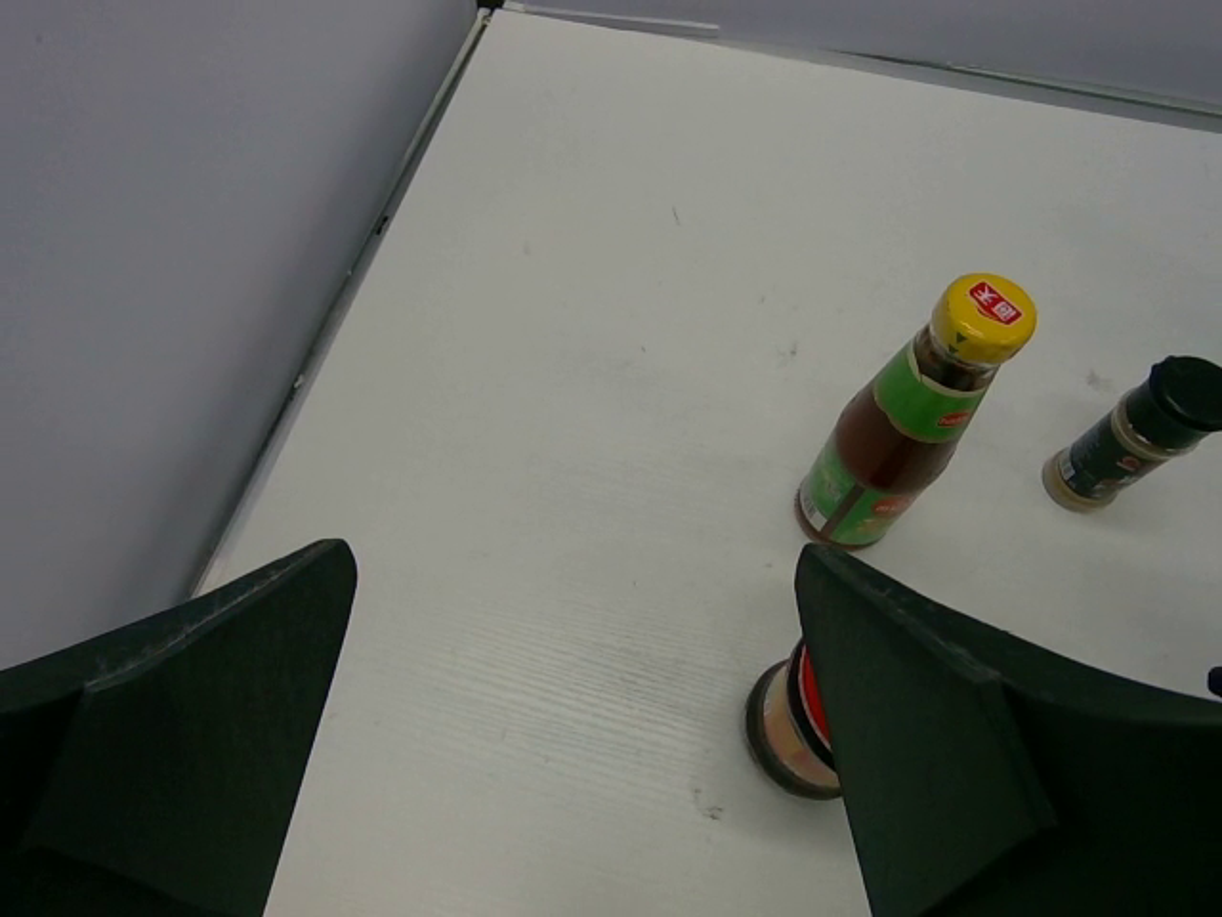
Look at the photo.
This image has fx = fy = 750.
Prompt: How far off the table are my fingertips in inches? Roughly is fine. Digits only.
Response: 10

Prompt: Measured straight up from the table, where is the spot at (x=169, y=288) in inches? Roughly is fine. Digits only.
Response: 3

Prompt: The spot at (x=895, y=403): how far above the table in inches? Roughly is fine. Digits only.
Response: 5

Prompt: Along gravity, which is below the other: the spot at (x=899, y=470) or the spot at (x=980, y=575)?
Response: spot at (x=980, y=575)

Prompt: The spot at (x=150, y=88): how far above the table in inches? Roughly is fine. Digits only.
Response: 6

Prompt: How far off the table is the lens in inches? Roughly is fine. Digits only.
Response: 15

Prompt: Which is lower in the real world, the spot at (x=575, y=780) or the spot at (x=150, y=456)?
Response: spot at (x=575, y=780)

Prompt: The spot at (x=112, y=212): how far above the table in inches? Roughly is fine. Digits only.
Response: 5

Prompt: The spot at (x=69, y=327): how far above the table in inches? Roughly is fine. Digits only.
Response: 5

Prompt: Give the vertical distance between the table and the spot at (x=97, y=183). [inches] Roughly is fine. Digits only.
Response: 6

